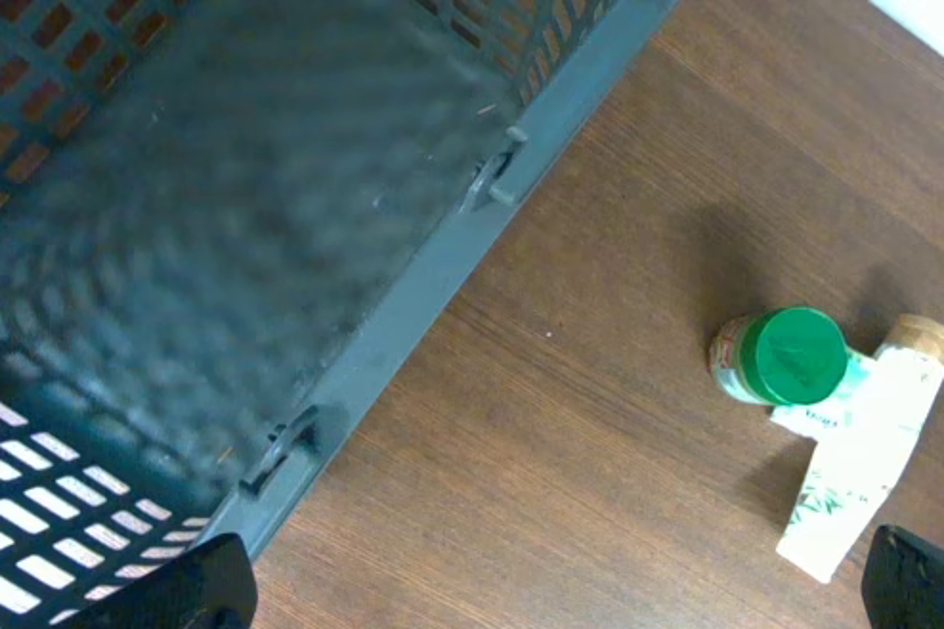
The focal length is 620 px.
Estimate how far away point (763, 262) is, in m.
0.50
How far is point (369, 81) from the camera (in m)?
0.45
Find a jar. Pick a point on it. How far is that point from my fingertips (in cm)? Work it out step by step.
Where the fingertips would meet: pixel (558, 564), depth ≈ 9.5 cm
Jar: pixel (780, 354), depth ≈ 40.6 cm
Forward = object depth - fingertip depth = 40.6 - 9.5 = 31.1 cm
Right of the fingertips ≈ 14.3 cm
Down from the fingertips ≈ -2.8 cm
Distance = √(forward² + right² + down²) = √(31.1² + 14.3² + (-2.8)²) = 34.3 cm
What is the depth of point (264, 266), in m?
0.44
